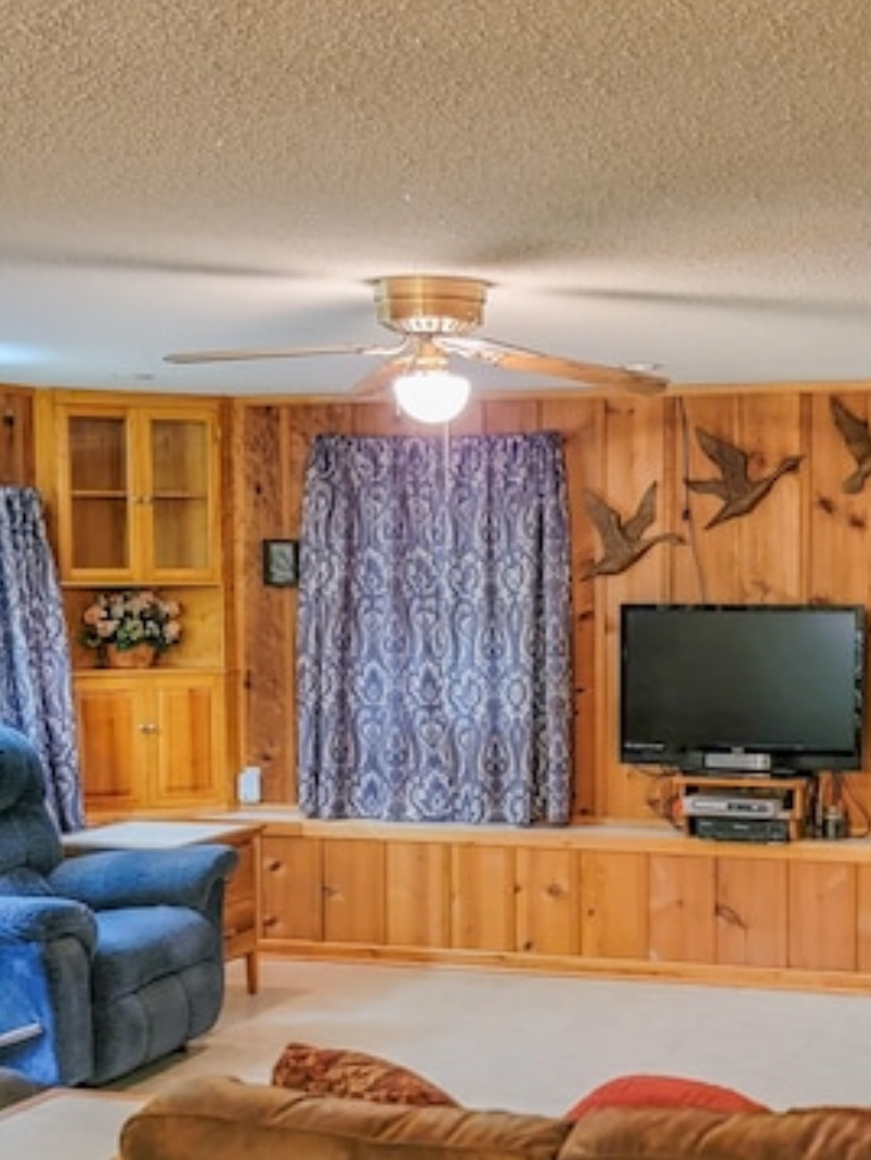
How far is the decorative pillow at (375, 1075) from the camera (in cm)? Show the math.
Edge pixels: (270, 1075), (457, 1102)
Actual span ≈ 28.4 cm
Apparent span = √((457 − 270)² + (1102 − 1075)²) = 189 px
Focal length ≈ 1710 px
Depth = focal length × actual span ÷ apparent span = 1710 × 28.4 ÷ 189 = 257.0 cm
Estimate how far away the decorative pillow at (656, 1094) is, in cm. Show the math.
Edge pixels: (567, 1118), (768, 1108)
Actual span ≈ 31.4 cm
Apparent span = √((768 − 567)² + (1118 − 1108)²) = 201 px
Depth = focal length × actual span ÷ apparent span = 1710 × 31.4 ÷ 201 = 267.1 cm
